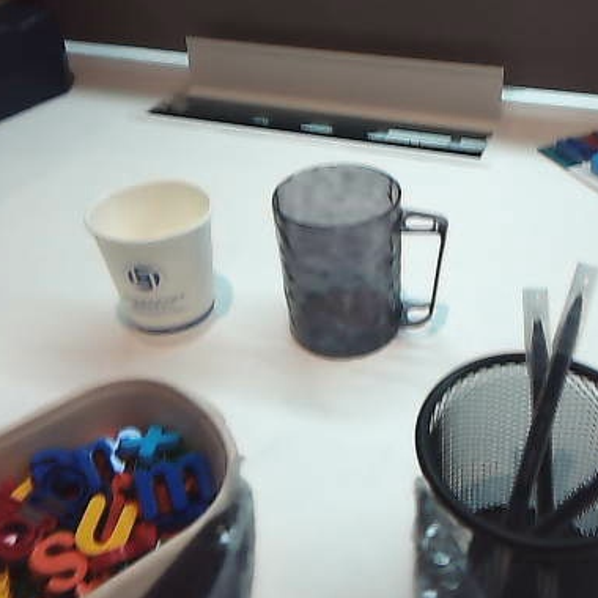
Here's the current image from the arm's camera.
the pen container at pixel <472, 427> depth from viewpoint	31 cm
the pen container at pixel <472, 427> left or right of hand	right
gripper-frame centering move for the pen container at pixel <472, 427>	right 4 cm, down 15 cm
